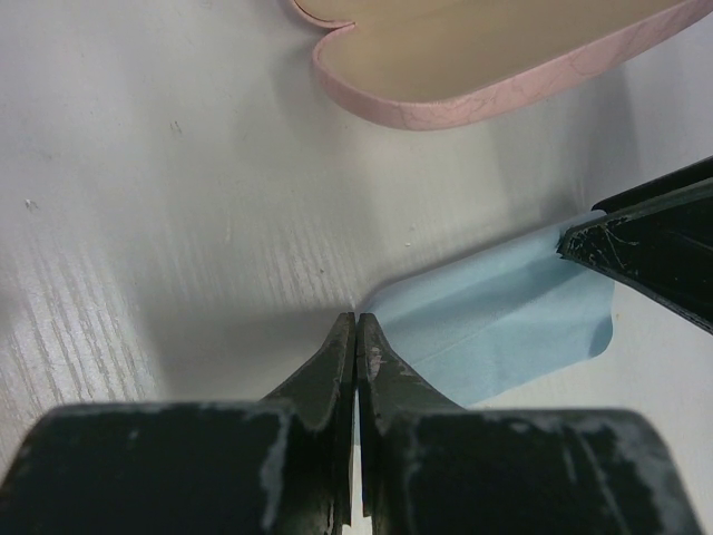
- What's the distance to pixel (648, 311) from the camera position?
- 21.8 cm
- How far off is pixel (299, 144) from whoever took this picture?
- 14.3 cm
- How far into the scene is pixel (496, 211), counting from the camera?
- 17.7 cm
- For the log: distance between pixel (516, 342) and pixel (438, 154)?
- 8.3 cm
- Pixel (648, 311) from pixel (299, 144), distance?
- 19.2 cm
- What distance separates pixel (338, 307) from the camera?
- 15.1 cm
